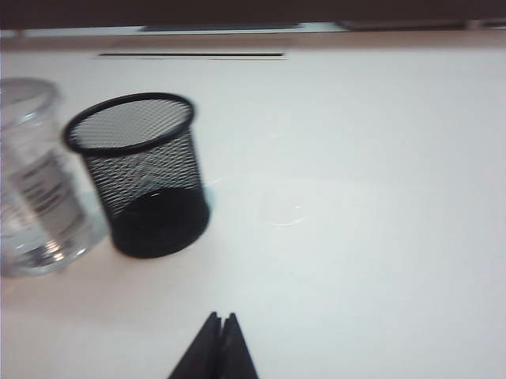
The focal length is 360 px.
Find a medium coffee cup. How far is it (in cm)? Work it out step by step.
Location: (31, 189)
Opposite edges: (43, 80), (49, 271)
Size in the image = sqrt((49 - 43)**2 + (271 - 80)**2) = 191 px
True size ~ 14.4 cm
Depth = focal length * true size / size in the image = 360 * 14.4 / 191 = 27.1 cm
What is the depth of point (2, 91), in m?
0.24
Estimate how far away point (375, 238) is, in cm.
28.0
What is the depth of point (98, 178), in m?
0.25
